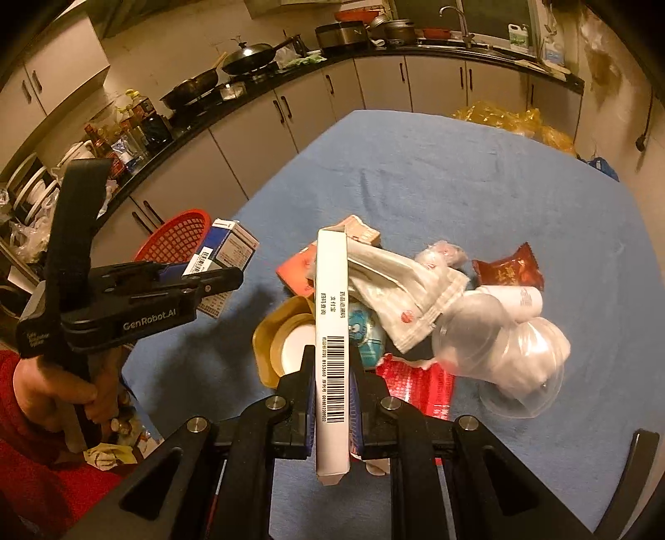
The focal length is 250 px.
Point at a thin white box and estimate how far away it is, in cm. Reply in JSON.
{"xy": [331, 332], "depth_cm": 10.7}
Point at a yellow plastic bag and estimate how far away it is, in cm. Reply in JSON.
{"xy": [511, 116], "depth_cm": 53.0}
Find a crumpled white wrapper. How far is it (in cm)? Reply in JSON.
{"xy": [399, 291], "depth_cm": 17.3}
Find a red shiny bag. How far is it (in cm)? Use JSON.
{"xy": [420, 382], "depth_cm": 15.7}
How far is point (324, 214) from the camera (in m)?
0.316
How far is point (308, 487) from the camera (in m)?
0.151
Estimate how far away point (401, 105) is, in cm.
133.8
